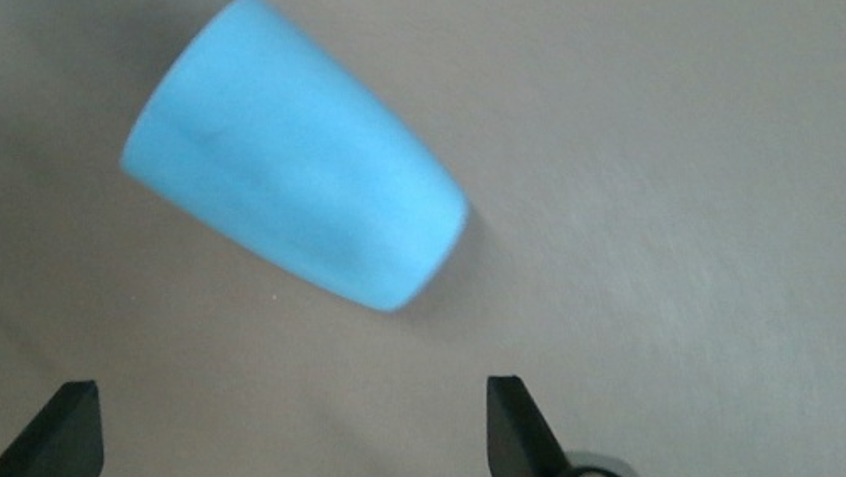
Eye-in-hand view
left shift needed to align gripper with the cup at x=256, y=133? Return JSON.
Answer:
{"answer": true}
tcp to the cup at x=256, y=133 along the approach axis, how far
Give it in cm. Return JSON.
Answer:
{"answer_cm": 4.3}
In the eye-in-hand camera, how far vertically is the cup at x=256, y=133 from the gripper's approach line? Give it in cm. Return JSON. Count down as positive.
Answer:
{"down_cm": -6.0}
